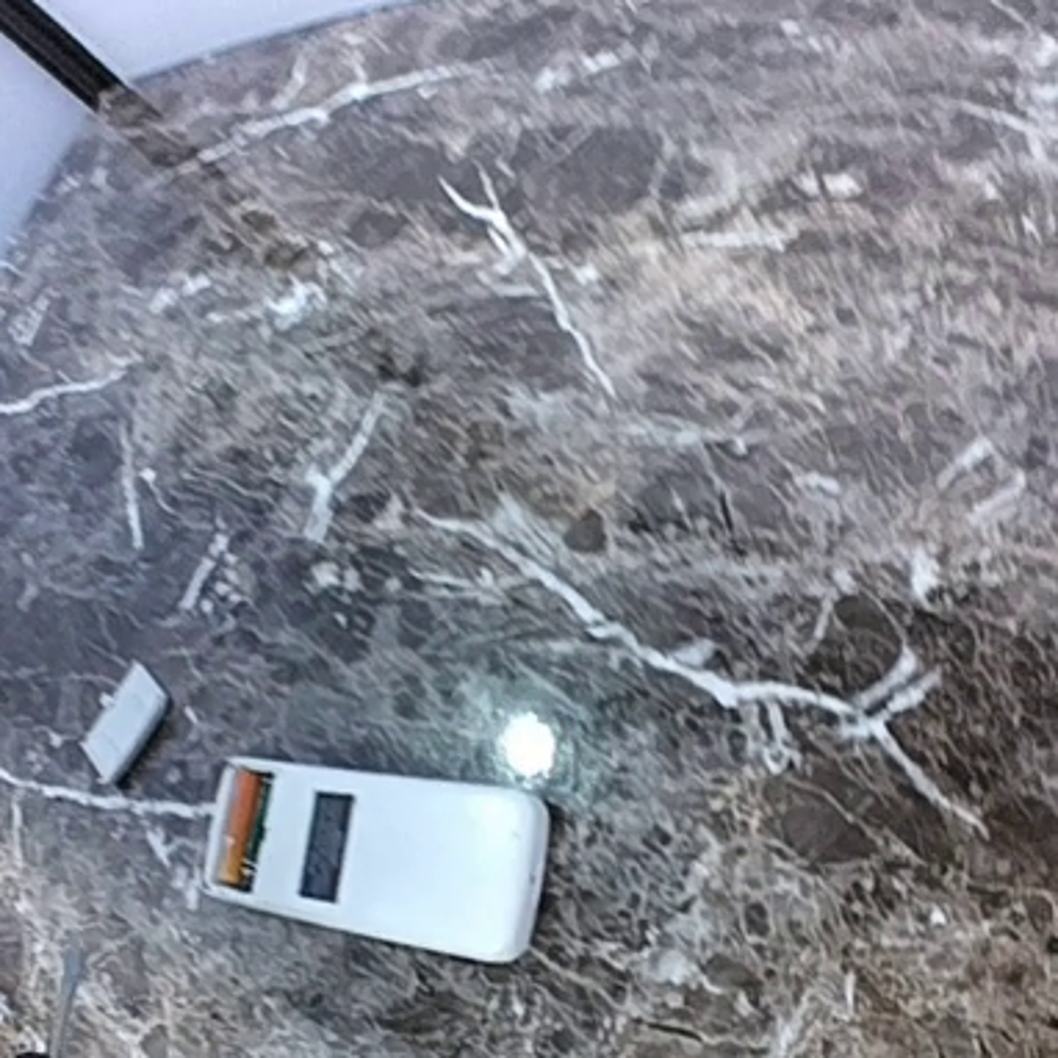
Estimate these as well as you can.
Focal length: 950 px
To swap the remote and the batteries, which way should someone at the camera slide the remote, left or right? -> Left
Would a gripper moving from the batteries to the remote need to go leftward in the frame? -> No
